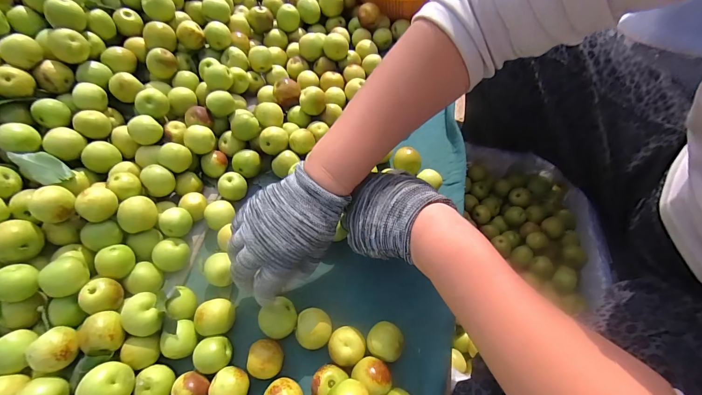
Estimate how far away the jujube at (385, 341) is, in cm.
33.3
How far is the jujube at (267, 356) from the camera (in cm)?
32.5
